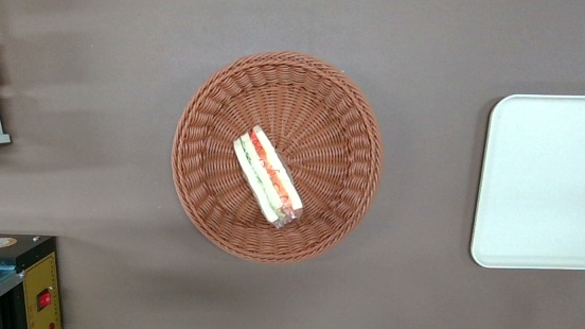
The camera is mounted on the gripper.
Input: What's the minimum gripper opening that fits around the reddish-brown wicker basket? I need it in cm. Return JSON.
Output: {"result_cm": 29.1}
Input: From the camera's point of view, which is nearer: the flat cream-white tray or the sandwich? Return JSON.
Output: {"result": "sandwich"}
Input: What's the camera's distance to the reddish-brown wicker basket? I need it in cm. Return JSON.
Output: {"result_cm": 60.4}
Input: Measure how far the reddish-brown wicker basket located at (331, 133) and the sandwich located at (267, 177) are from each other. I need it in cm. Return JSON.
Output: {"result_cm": 13.6}
